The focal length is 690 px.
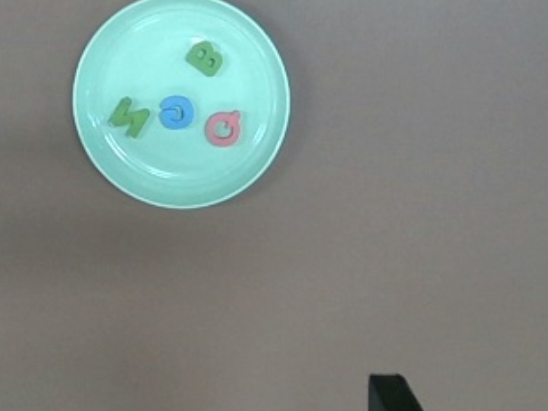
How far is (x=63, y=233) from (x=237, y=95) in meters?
0.220

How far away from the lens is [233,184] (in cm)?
64.3

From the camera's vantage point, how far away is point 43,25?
2.019ft

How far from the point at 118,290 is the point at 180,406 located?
138mm

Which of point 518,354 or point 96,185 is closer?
point 96,185

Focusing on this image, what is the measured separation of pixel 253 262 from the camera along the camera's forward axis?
0.684 m

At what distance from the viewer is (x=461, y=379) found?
724mm

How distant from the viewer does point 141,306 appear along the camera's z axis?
0.692m

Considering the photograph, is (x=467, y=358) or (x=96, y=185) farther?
(x=467, y=358)

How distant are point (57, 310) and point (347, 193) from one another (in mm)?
312

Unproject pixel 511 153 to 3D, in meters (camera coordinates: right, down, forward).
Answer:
(0.221, -0.050, 0.666)

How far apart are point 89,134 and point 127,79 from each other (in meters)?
0.062

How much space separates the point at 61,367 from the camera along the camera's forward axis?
706 mm

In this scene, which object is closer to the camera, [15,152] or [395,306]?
[15,152]

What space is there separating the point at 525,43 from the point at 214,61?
0.285 m

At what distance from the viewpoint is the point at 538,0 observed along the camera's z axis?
2.064ft

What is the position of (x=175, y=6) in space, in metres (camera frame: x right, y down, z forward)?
(-0.089, -0.181, 0.606)

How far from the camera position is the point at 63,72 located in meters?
0.628

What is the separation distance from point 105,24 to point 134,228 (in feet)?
0.658

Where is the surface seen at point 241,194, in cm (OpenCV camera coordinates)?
(-3.3, -1.1, 66.6)

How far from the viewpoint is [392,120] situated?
653 millimetres
